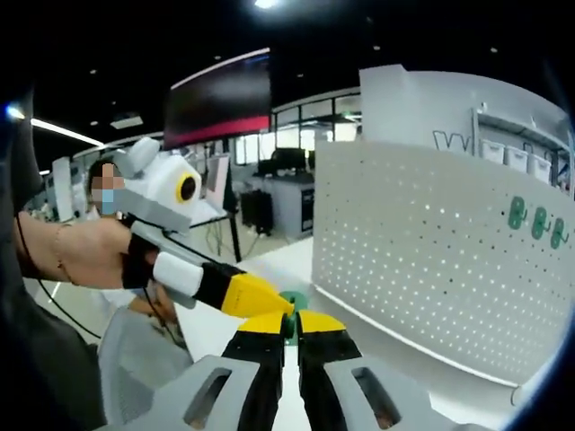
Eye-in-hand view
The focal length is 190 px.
When you look at this photo, can you tell me which of the two, pixel [379, 139] or pixel [188, 180], is positioned farther away from the camera that took it? Pixel [379, 139]
Estimate depth: pixel [210, 97]. A rough figure will do. Approximately 59 centimeters
Work out whether pixel [252, 215] or pixel [143, 180] is the more distant one. Pixel [252, 215]
Pick the nearer of pixel [396, 269] and pixel [258, 87]. Pixel [396, 269]
